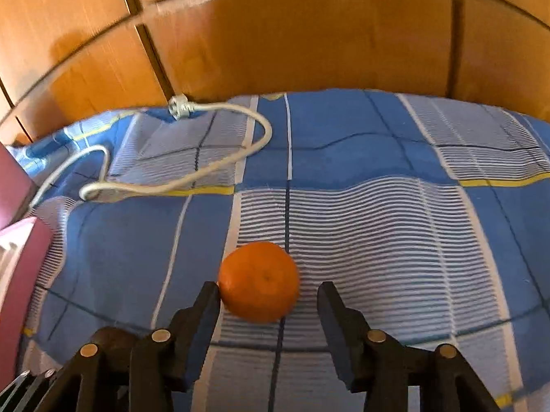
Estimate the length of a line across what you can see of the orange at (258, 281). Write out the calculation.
True size ≈ 3.8 cm
Edge pixels: (250, 243), (267, 322)
Apparent size = sqrt((267 - 250)^2 + (322 - 243)^2) = 81 px
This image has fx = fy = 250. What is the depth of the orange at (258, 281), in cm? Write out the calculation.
Distance = focal length * true size / apparent size = 250 * 3.8 / 81 = 11.7 cm
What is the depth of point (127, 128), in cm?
27.2
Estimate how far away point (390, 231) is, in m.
0.136
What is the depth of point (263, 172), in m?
0.185
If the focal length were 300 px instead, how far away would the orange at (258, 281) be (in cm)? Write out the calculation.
Distance = focal length * true size / apparent size = 300 * 3.8 / 81 = 14.1 cm
